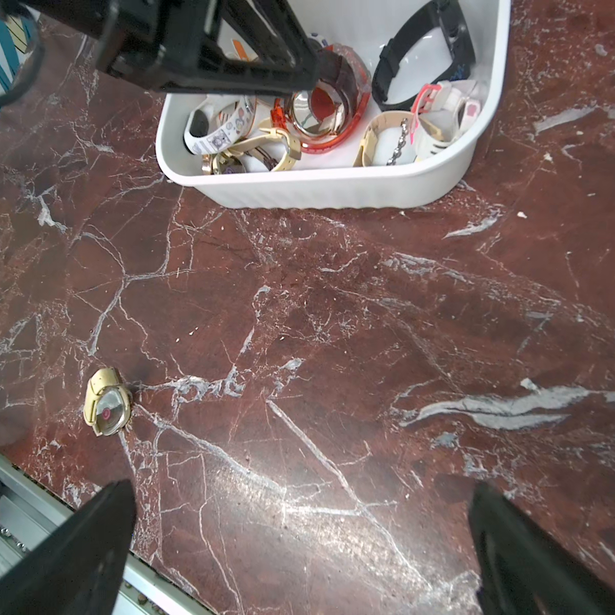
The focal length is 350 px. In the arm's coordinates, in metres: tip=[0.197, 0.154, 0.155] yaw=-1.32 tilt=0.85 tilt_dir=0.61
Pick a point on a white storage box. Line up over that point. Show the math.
White storage box: pixel (360, 24)
Going straight down, the gripper lands at: (379, 456)
Error right in the picture ≈ 0.012 m (measured parallel to the ground, though from here the point appears left of the landing spot)
Error up in the picture ≈ 0.308 m
Picture right, in the arm's axes = (cos(yaw), sin(yaw)) = (cos(-1.32), sin(-1.32)) = (0.248, -0.969)
Picture up, in the arm's axes = (-sin(yaw), cos(yaw)) = (0.969, 0.248)
Move = error right × picture right + error up × picture up = 0.012 × (0.248, -0.969) + 0.308 × (0.969, 0.248) = (0.301, 0.065) m
Goal = tip + move = (0.197, 0.154) + (0.301, 0.065) = (0.498, 0.219) m
Length of the move = √(0.301² + 0.065²) = 0.308 m
Lined up before moving (within 0.02 m)? 0.308 ≥ 0.02, so no
